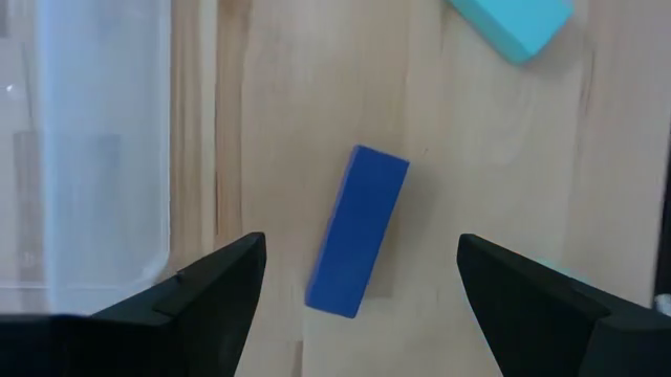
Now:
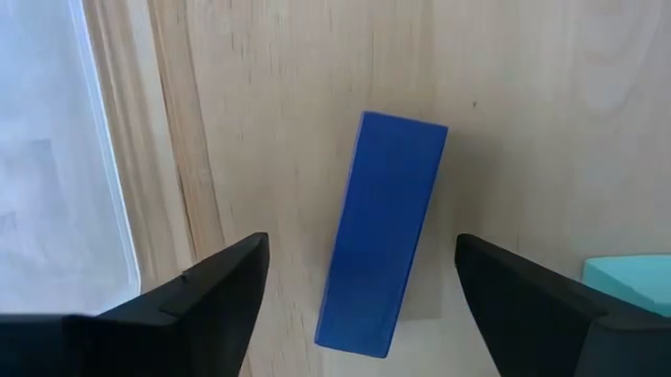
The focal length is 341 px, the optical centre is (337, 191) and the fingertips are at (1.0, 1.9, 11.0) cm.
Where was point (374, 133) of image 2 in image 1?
[362, 160]
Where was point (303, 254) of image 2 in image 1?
[299, 245]
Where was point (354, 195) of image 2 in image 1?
[346, 199]
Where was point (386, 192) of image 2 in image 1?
[367, 199]
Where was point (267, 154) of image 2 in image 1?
[284, 167]
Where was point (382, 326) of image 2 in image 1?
[353, 296]
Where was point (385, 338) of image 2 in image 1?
[354, 305]
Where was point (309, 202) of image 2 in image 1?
[309, 205]
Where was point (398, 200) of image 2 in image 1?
[374, 206]
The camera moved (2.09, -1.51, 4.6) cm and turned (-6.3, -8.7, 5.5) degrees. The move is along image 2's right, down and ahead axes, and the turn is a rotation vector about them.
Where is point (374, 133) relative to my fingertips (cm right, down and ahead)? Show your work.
Same point in image 1: (362, 160)
Lens distortion: small
Corrected for the turn = (362, 160) rotated by (6.3, 8.7, -5.5) degrees = (411, 116)
Disparity in x = 411 - 374 = 37 px
Pixels from centre = 411 - 337 = 74 px
Depth = (focal length · move right - pixels from centre · move ahead) / disparity = (341 · 2.09 - 74 · 4.6) / 37 = (712.69 - 340.4) / 37 = 372.29 / 37 = 10.1 cm
Right of the camera = (x - centre x) · depth / focal length = (374 - 337) · 10.1 / 341 = 1.1 cm
Down from the camera = (y - centre y) · depth / focal length = (133 - 191) · 10.1 / 341 = -1.7 cm
From the fingertips = (right, down, depth) - fingertips = (1.1, -1.7, 10.1) - (1.0, 1.9, 11.0) = (0.1, -3.6, -0.9) cm
Would closing now pinch that exact spot? no
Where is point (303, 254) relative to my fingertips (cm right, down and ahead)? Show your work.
Same point in image 1: (299, 245)
Lens distortion: small
Corrected for the turn = (299, 245) rotated by (6.3, 8.7, -5.5) degrees = (355, 208)
Disparity in x = 355 - 303 = 52 px
Pixels from centre = 355 - 337 = 18 px
Depth = (focal length · move right - pixels from centre · move ahead) / disparity = (341 · 2.09 - 18 · 4.6) / 52 = (712.69 - 82.8) / 52 = 629.89 / 52 = 12.1 cm
Right of the camera = (x - centre x) · depth / focal length = (303 - 337) · 12.1 / 341 = -1.2 cm
Down from the camera = (y - centre y) · depth / focal length = (254 - 191) · 12.1 / 341 = 2.2 cm
From the fingertips = (right, down, depth) - fingertips = (-1.2, 2.2, 12.1) - (1.0, 1.9, 11.0) = (-2.2, 0.3, 1.1) cm
Would closing now pinch that exact spot? maybe
